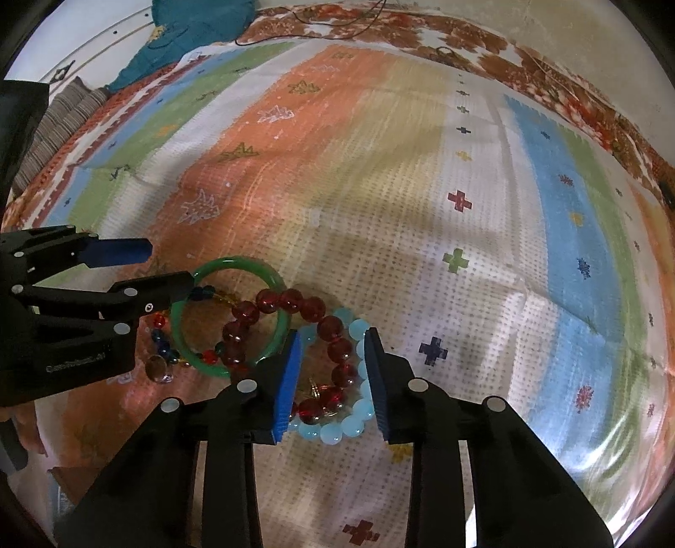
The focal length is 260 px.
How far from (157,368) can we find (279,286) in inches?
3.79

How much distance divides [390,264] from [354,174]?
0.078m

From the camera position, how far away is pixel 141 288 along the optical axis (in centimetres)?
9.8

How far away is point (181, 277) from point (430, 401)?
0.135 metres

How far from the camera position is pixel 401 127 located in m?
0.214

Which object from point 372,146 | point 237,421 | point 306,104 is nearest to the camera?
point 237,421

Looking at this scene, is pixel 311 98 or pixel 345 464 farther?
pixel 311 98

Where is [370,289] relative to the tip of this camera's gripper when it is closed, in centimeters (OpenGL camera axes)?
(1.8, 2.8, -1.8)

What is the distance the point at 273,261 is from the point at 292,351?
75mm

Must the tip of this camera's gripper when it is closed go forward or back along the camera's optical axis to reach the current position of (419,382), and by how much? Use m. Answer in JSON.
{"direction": "back", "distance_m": 0.052}

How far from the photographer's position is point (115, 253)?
0.120 metres

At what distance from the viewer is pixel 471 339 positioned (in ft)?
0.429

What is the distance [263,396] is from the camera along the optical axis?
0.072 m

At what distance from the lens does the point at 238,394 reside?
0.236ft

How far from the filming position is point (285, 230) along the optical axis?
0.546ft

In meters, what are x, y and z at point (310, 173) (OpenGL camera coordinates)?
(-0.020, 0.078, -0.186)

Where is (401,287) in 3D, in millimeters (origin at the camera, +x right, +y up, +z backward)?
(37, -7, -146)

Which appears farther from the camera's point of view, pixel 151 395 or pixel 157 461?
pixel 151 395

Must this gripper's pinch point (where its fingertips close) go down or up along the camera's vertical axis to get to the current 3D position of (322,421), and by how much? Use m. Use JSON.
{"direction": "down", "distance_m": 0.038}

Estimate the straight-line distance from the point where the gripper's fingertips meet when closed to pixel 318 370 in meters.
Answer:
0.017

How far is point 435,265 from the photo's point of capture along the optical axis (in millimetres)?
150

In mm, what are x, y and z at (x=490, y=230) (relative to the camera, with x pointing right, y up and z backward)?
(111, 32, -161)

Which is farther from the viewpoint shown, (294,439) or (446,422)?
(294,439)

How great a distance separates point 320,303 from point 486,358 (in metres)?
0.100

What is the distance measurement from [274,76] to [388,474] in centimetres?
42.4

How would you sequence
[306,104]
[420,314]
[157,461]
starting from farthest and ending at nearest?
[306,104]
[420,314]
[157,461]

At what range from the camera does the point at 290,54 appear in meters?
0.307
